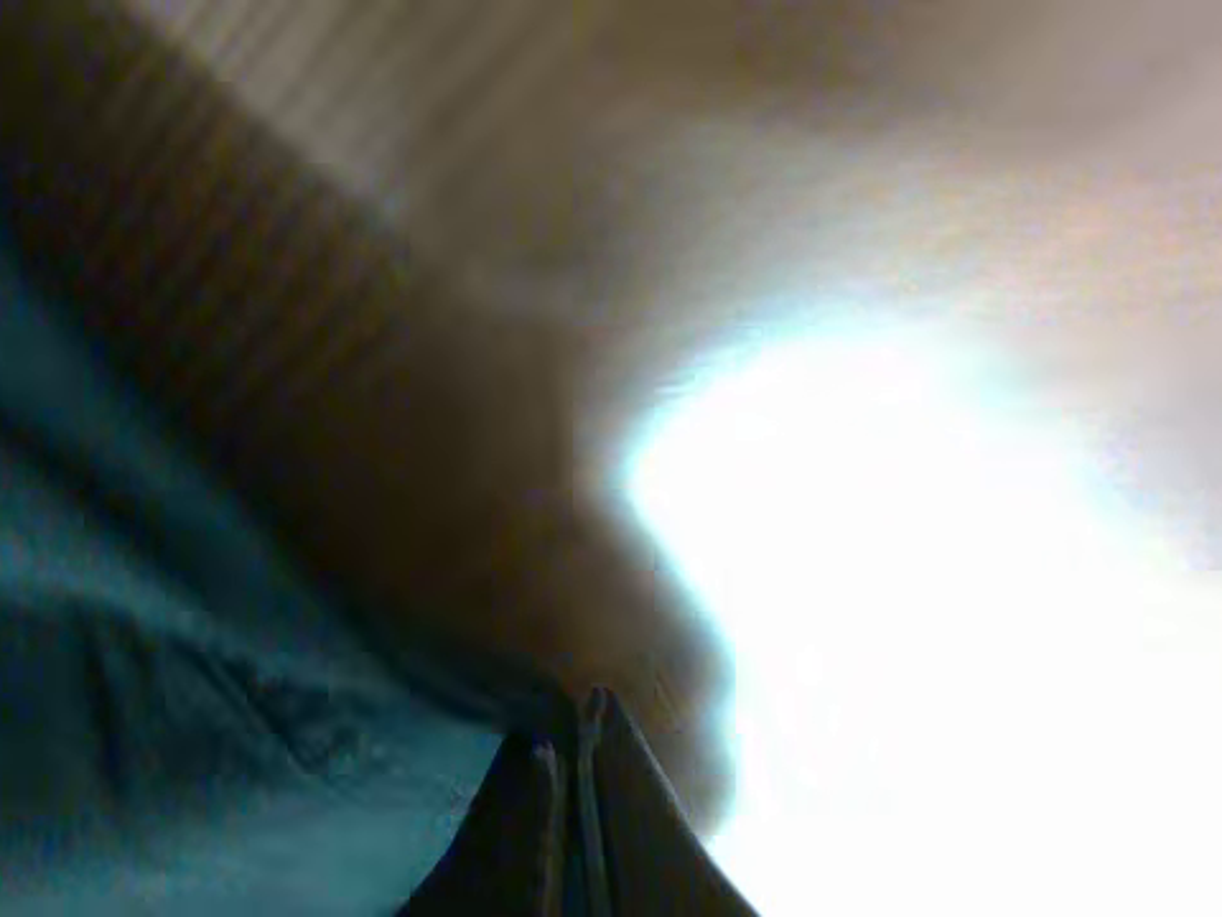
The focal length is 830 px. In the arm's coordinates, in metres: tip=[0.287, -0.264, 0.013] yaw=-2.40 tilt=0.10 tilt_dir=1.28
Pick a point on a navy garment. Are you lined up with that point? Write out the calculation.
Navy garment: pixel (90, 727)
Where the gripper would land: (580, 622)
Error right in the picture ≈ -0.080 m
Error up in the picture ≈ -0.026 m
Picture right, in the arm's axes = (cos(yaw), sin(yaw)) = (cos(-2.40), sin(-2.40)) = (-0.737, -0.675)
Picture up, in the arm's axes = (-sin(yaw), cos(yaw)) = (0.675, -0.737)
Move = error right × picture right + error up × picture up = -0.080 × (-0.737, -0.675) + (-0.026) × (0.675, -0.737) = (0.041, 0.073) m
Goal = tip + move = (0.287, -0.264) + (0.041, 0.073) = (0.328, -0.191) m
Distance to move = √(0.041² + 0.073²) = 0.084 m
Lined up (within 0.02 m)? 0.084 ≥ 0.02, so no
